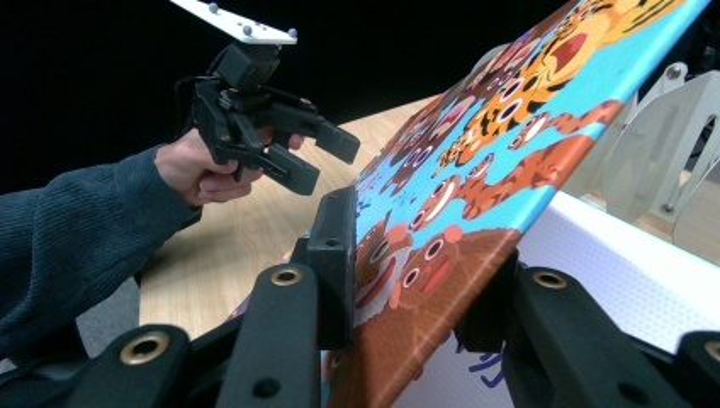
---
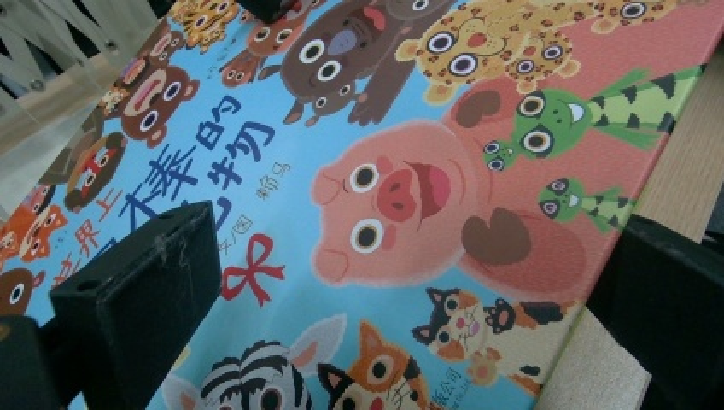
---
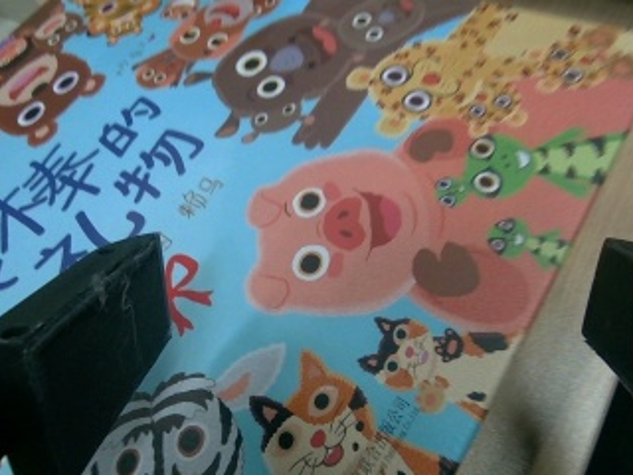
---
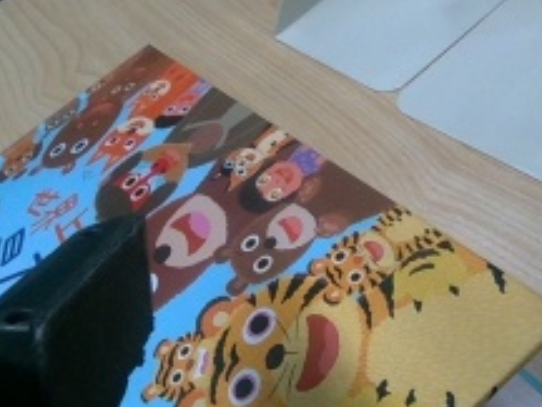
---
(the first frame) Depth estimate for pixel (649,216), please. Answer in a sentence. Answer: The camera's distance to pixel (649,216) comes out to 37.2 centimeters.
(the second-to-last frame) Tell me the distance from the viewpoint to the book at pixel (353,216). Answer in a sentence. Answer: Judging by eye, the book at pixel (353,216) is 13.9 centimeters from the camera.
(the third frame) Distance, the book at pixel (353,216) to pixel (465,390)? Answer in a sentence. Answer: The book at pixel (353,216) and pixel (465,390) are 6.1 centimeters apart.
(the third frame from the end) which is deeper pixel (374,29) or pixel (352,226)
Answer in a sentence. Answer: As for pixel (374,29) and pixel (352,226), the farther away is pixel (374,29).
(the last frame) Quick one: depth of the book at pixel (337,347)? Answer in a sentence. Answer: The book at pixel (337,347) is at a depth of 12.6 centimeters.
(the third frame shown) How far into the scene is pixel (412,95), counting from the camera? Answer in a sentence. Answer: Seen from the camera, pixel (412,95) lies at a depth of 16.7 centimeters.
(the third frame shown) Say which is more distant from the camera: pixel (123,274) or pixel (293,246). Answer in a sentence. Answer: Seen from the camera, of pixel (123,274) and pixel (293,246) the further one is pixel (293,246).
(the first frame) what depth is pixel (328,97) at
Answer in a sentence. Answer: Measured from the camera, pixel (328,97) is 92.7 centimeters away.
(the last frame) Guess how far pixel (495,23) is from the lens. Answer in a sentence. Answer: The range from the camera to pixel (495,23) is 22.2 centimeters.
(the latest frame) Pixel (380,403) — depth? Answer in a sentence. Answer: The camera sees pixel (380,403) at a depth of 10.1 centimeters.
